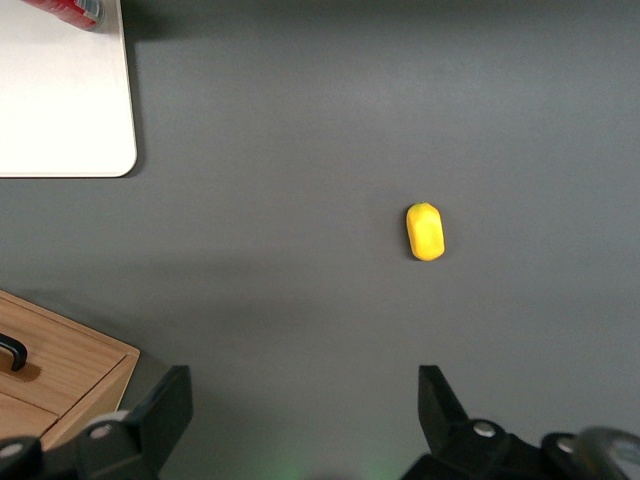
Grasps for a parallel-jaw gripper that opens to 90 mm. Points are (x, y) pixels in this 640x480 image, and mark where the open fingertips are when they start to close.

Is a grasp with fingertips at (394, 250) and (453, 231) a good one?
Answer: Yes

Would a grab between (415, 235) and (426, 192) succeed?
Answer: No

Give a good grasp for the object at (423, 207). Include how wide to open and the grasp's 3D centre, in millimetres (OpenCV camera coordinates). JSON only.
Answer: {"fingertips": [[400, 235], [443, 225]], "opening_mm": 63, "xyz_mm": [137, -14, 546]}

